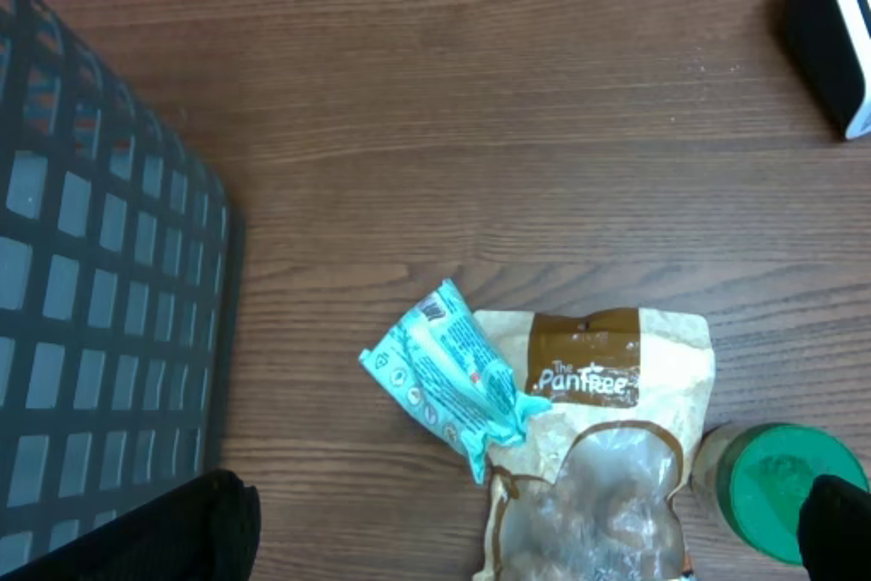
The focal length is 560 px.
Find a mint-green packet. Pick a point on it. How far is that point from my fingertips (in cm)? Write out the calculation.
Where the fingertips would meet: pixel (508, 505), depth ~ 9.5 cm
Mint-green packet: pixel (434, 364), depth ~ 33.7 cm
Ahead = object depth - fingertip depth = 33.7 - 9.5 = 24.2 cm
Right of the fingertips ~ -4.7 cm
Down from the fingertips ~ 0.0 cm
Total distance = sqrt(ahead**2 + right**2 + down**2) = sqrt(24.2**2 + (-4.7)**2 + 0.0**2) = 24.7 cm
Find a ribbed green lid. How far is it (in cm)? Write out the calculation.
Position in the image: (779, 453)
Edges: (738, 532), (829, 434)
Size in the image = sqrt((829 - 738)**2 + (532 - 434)**2) = 134 px
Physical size ~ 6.4 cm
Depth = focal length * physical size / size in the image = 560 * 6.4 / 134 = 26.7 cm
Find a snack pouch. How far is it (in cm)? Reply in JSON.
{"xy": [586, 552], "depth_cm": 30.9}
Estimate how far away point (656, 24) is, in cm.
41.0
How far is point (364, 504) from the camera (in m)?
0.361
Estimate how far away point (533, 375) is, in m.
0.345
